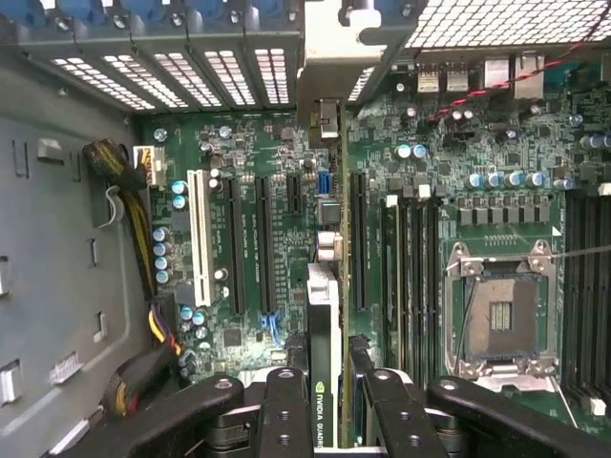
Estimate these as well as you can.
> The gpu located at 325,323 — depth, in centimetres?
Around 13.1 centimetres.
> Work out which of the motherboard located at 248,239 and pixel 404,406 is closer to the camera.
Pixel 404,406.
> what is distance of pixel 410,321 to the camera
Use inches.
Around 9.9 inches.
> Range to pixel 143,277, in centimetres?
Around 24.2 centimetres.
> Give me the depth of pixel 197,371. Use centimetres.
Around 25.5 centimetres.
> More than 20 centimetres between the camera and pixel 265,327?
Yes.
